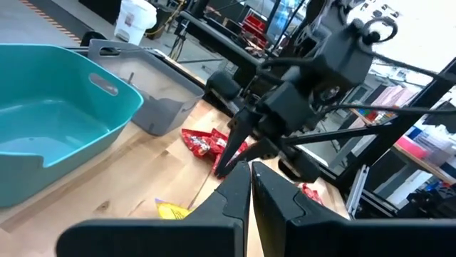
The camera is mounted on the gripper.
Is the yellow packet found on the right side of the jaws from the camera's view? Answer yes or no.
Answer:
no
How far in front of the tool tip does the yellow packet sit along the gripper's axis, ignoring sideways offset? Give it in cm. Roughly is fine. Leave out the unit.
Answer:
13
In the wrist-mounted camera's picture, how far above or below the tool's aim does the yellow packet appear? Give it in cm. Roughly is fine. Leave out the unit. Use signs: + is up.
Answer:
-13
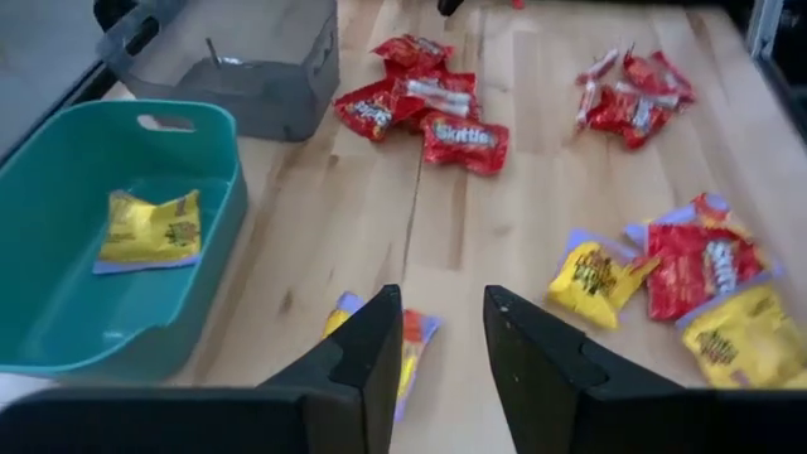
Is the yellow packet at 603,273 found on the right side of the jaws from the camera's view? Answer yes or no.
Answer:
yes
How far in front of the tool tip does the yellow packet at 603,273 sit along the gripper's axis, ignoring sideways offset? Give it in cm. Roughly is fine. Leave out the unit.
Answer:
17
